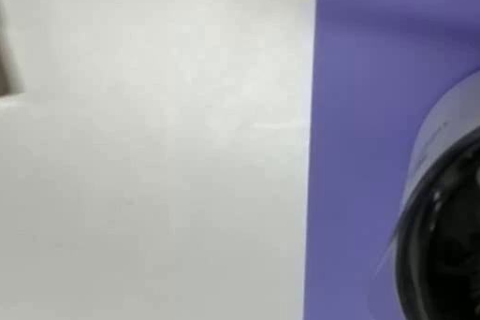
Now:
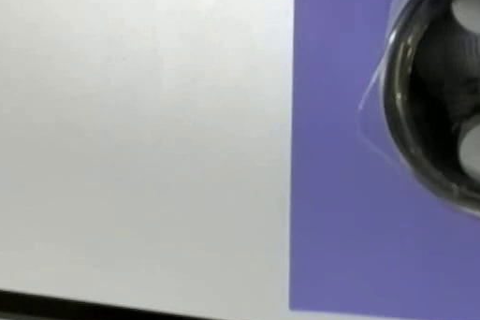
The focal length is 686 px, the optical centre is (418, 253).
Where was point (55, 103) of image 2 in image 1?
[57, 247]
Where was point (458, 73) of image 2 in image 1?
out of view
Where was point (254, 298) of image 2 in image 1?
out of view
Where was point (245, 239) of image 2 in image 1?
out of view
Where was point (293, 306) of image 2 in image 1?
out of view
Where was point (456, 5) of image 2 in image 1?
out of view
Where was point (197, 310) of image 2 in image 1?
out of view
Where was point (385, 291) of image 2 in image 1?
out of view
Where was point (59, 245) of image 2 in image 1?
out of view
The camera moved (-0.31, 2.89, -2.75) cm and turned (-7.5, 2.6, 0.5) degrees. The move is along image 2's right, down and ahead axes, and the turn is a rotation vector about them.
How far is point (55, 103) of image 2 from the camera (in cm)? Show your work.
Same point in image 1: (57, 247)
Lens distortion: small
Corrected for the turn = (57, 247) rotated by (7.5, -2.6, -0.5) degrees = (12, 159)
Disparity in y = 159 − 103 = 56 px
Pixels from centre = 159 − 253 = -94 px
Depth = (focal length × move down − pixels from centre × move ahead) ÷ disparity = (686 × 2.89 − (-94) × (-2.75)) ÷ 56 = (1982.54 − 258.5) ÷ 56 = 1724.04 ÷ 56 = 30.8 cm
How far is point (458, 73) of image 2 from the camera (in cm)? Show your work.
Same point in image 1: out of view, so can't triangulate
Estimated depth ≈ 21.0 cm
